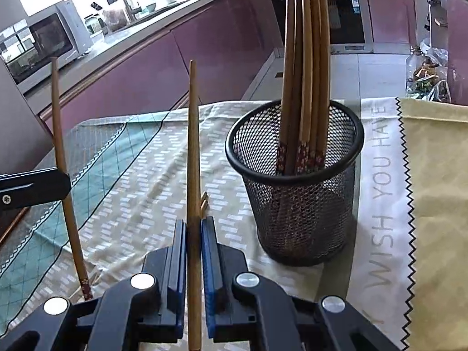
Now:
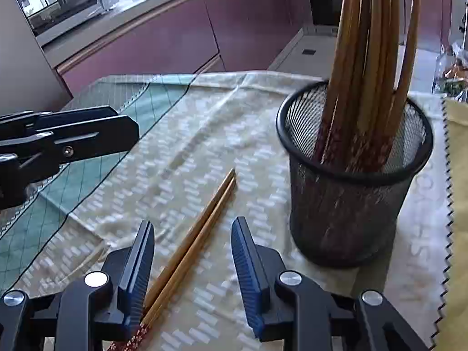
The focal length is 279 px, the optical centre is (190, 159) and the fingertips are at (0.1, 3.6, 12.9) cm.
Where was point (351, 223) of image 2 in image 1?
[308, 225]
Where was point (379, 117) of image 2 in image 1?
[319, 125]
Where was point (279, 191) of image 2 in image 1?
[246, 206]
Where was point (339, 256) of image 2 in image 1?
[303, 254]
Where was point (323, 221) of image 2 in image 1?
[282, 226]
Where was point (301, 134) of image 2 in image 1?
[251, 154]
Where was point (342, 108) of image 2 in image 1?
[285, 123]
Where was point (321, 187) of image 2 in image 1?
[275, 197]
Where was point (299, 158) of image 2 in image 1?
[248, 173]
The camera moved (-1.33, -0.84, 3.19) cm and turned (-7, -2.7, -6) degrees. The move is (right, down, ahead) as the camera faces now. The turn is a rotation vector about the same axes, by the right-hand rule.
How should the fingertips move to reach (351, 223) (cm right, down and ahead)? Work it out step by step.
Same point in image 1: (308, 225)
Lens distortion: too large to triangulate
Estimated depth ≈ 12.9 cm
Right of the camera ≈ 8.6 cm
Down from the camera ≈ 3.5 cm
From the fingertips = (right, down, depth) - fingertips = (8.6, 3.5, 12.9) - (0.1, 3.6, 12.9) = (8.5, -0.1, 0.0) cm
Between the fingers? no
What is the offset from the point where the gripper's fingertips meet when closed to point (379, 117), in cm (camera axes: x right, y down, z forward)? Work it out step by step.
Same point in image 1: (319, 125)
Lens distortion: too large to triangulate
Estimated depth ≈ 13.5 cm
Right of the camera ≈ 11.1 cm
Down from the camera ≈ -2.5 cm
From the fingertips = (right, down, depth) - fingertips = (11.1, -2.5, 13.5) - (0.1, 3.6, 12.9) = (11.0, -6.1, 0.6) cm
Between the fingers? no
